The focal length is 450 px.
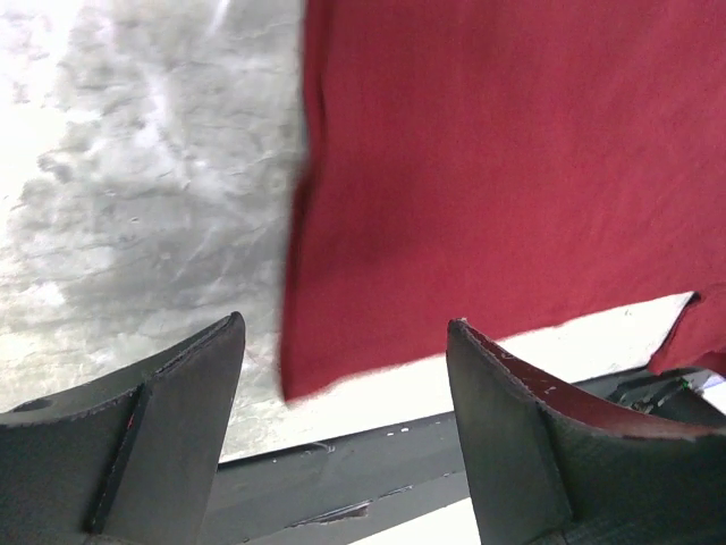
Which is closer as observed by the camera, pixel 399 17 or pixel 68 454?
pixel 68 454

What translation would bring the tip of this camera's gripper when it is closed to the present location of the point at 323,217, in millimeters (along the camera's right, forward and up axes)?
(-8, 14, 39)

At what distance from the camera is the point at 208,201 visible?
0.14 metres

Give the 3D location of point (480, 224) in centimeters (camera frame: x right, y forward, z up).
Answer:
(5.5, 20.4, 2.3)

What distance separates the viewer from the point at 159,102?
0.392 feet

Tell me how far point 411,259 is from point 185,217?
0.10m

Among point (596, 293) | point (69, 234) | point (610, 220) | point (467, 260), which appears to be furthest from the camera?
point (596, 293)

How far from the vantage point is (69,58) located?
4.17 inches

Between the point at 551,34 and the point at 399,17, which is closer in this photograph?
the point at 399,17

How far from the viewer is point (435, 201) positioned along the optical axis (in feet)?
0.60

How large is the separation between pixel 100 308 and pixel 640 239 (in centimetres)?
29.5

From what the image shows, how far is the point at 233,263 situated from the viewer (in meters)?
0.16

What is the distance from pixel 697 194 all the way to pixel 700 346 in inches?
9.61

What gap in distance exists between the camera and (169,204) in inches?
5.36

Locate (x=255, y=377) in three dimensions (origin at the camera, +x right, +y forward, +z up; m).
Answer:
(-0.046, 0.195, -0.045)

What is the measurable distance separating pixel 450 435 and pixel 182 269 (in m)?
0.23

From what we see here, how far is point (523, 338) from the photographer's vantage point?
284mm

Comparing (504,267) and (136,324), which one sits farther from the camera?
(504,267)

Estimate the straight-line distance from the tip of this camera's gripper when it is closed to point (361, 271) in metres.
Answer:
0.04

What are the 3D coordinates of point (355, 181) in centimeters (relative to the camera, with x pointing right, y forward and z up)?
(-0.2, 16.0, 3.4)

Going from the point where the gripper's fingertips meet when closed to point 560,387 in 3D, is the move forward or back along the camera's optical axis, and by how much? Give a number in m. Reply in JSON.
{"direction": "back", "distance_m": 0.061}

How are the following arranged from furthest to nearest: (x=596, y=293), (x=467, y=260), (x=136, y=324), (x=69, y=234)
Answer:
(x=596, y=293) > (x=467, y=260) > (x=136, y=324) > (x=69, y=234)

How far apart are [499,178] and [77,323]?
17.1 cm

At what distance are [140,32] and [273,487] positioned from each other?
22.5cm

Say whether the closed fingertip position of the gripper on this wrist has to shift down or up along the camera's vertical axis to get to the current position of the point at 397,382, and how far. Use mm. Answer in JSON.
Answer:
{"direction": "down", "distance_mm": 41}

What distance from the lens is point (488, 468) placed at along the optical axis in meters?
0.10

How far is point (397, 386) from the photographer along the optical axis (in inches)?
9.79
